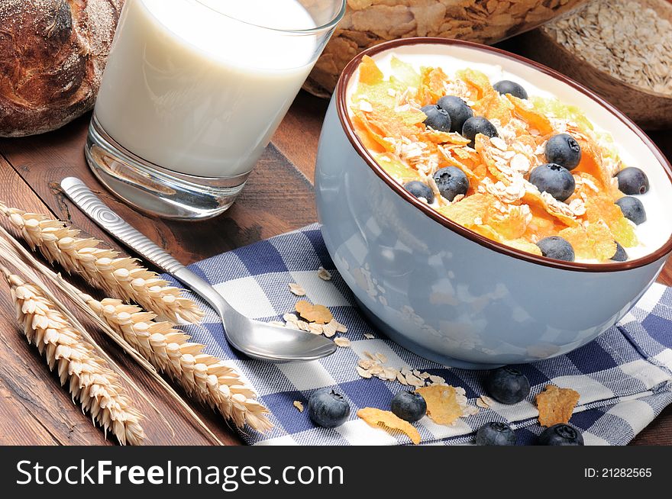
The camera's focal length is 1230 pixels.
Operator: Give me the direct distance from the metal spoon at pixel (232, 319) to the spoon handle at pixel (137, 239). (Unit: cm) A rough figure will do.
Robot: 5 centimetres
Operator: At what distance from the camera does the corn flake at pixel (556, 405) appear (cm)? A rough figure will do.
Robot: 45 centimetres
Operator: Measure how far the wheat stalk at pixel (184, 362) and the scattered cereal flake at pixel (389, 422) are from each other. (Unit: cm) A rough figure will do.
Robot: 7 centimetres
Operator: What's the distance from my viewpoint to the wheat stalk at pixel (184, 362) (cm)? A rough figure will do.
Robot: 39 centimetres
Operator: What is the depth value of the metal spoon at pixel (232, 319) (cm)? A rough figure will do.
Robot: 43 centimetres
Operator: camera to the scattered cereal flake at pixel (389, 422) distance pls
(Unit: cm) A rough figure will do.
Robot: 42 centimetres
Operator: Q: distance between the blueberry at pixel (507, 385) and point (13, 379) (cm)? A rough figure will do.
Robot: 17 centimetres
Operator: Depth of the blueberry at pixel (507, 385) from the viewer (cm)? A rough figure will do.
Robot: 44 centimetres
